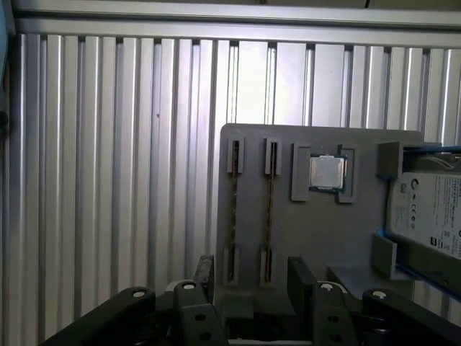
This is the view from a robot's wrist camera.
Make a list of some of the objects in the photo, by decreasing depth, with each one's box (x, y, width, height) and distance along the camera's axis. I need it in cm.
gray plastic tray: [216, 125, 208, 191], 29.1 cm
silver computer processor: [310, 155, 35, 35], 28.0 cm

